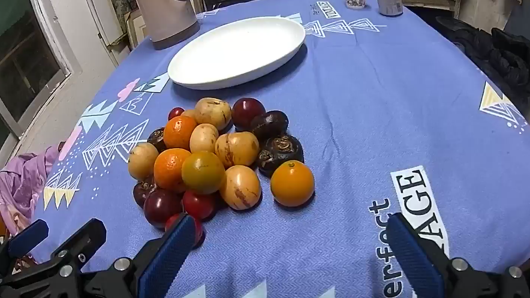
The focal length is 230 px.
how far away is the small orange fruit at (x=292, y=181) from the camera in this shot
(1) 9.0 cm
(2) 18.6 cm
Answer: 2
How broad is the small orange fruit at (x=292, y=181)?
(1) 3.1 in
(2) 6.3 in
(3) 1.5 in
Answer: 3
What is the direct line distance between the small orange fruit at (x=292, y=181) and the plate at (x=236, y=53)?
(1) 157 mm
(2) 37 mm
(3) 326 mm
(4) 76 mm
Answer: 3
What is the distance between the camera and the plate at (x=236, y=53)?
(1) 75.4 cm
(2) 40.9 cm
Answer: 2
